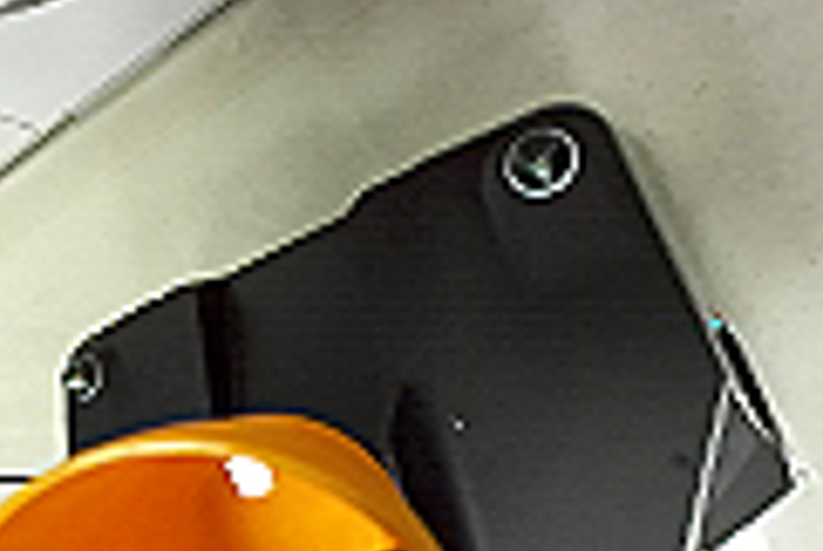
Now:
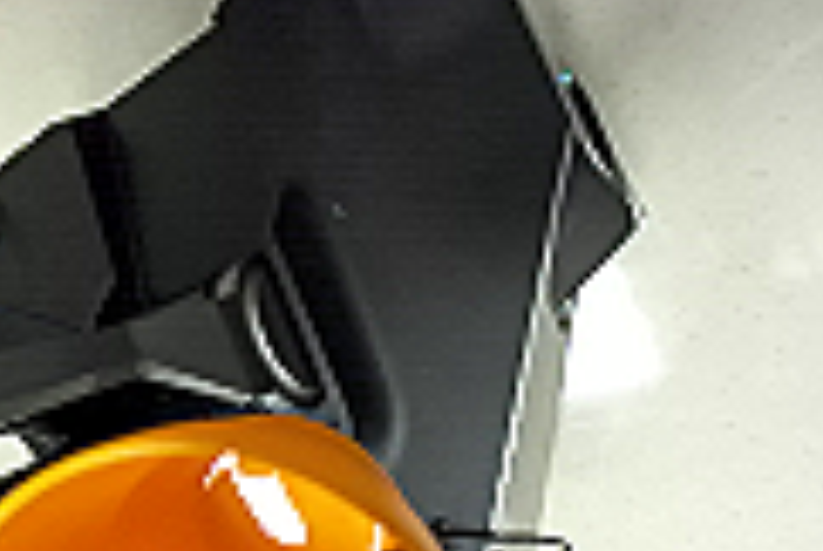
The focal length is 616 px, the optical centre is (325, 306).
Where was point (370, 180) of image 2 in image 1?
[496, 401]
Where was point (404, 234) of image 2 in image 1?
[530, 467]
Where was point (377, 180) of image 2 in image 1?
[504, 403]
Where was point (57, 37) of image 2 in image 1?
[190, 196]
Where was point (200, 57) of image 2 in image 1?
[326, 244]
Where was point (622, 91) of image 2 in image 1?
[762, 319]
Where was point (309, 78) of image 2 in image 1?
[439, 288]
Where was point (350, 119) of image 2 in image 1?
[479, 335]
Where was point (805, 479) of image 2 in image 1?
out of view
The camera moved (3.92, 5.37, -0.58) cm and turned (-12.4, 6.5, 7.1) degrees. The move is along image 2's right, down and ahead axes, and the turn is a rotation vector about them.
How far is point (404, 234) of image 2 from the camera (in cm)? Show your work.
In image 1: (530, 467)
Lens distortion: small
With the camera's turn undone = (530, 467) rotated by (12.4, -6.5, -7.1) degrees = (459, 307)
Shift in y = 307 - 234 = 73 px
Pixels from centre = 307 - 306 = 1 px
Depth = (focal length · move down - pixels from centre · move ahead) / shift = (616 · 5.37 - 1 · (-0.58)) / 73 = (3307.92 - (-0.58)) / 73 = 3308.5 / 73 = 45.3 cm
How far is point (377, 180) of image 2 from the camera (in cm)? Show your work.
In image 1: (504, 403)
Lens distortion: small
With the camera's turn undone = (504, 403) rotated by (12.4, -6.5, -7.1) degrees = (431, 250)
Shift in y = 250 - 180 = 70 px
Pixels from centre = 250 - 306 = -56 px
Depth = (focal length · move down - pixels from centre · move ahead) / shift = (616 · 5.37 - (-56) · (-0.58)) / 70 = (3307.92 - 32.48) / 70 = 3275.44 / 70 = 46.8 cm
